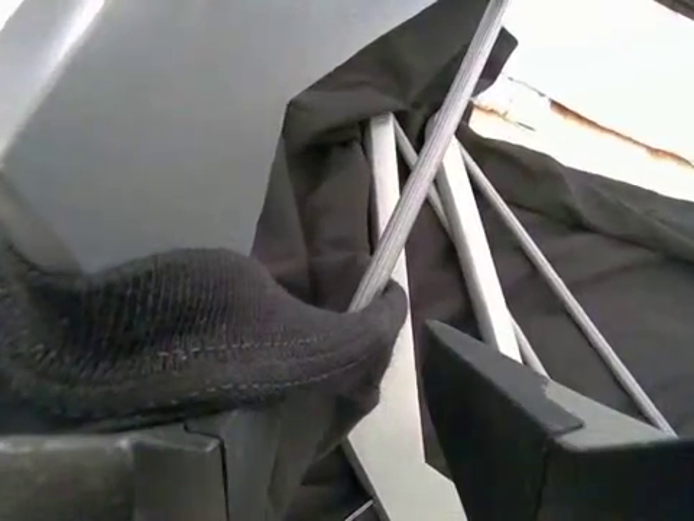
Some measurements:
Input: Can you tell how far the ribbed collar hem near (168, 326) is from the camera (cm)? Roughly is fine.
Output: 8 cm
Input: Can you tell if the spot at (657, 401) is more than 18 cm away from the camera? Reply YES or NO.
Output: YES
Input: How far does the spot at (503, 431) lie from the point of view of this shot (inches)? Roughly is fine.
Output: 3 in
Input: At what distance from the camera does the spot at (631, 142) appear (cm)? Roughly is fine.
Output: 46 cm
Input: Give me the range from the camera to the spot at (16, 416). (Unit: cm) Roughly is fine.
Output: 7 cm
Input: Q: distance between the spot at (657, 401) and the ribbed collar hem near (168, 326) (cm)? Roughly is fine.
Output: 39 cm
